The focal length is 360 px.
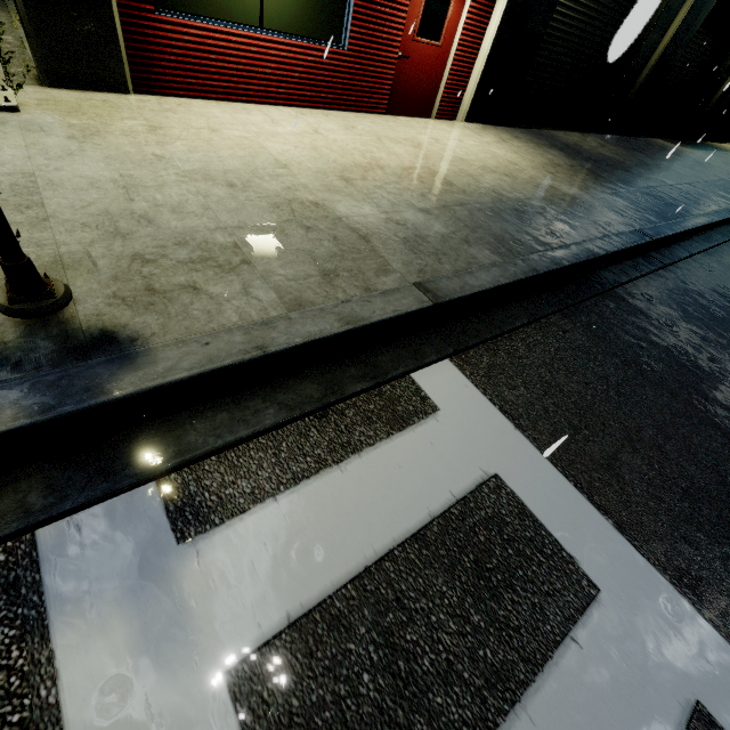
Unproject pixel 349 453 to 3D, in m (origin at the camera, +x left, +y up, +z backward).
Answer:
(0.10, -0.57, -2.36)

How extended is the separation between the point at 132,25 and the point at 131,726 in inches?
281

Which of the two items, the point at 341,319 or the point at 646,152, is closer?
the point at 341,319

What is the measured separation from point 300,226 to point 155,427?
2.42 metres

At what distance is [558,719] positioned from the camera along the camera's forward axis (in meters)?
1.67

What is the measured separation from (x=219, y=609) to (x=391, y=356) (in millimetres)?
1970

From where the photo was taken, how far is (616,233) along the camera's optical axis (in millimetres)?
5727

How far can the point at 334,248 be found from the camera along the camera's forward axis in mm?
3541

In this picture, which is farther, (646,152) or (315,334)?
(646,152)

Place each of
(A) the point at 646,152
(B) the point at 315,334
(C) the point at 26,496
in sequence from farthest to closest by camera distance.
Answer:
(A) the point at 646,152 → (B) the point at 315,334 → (C) the point at 26,496

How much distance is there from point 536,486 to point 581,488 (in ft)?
1.17

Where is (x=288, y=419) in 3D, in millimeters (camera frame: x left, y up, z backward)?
(499, -351, -2367)

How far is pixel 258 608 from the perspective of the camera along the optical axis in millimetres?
1707

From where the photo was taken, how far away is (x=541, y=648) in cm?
185

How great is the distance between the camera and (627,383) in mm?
3551

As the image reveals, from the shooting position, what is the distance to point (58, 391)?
6.24 feet

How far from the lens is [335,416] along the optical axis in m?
2.53

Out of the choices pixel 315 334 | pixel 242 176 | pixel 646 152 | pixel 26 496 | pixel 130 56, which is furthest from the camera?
pixel 646 152

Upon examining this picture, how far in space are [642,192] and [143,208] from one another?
9.70m

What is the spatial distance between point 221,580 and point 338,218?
3.47 metres

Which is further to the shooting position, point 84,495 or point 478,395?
point 478,395

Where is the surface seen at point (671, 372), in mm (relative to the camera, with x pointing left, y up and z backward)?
(-3238, -78, -3859)

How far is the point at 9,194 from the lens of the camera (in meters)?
2.98
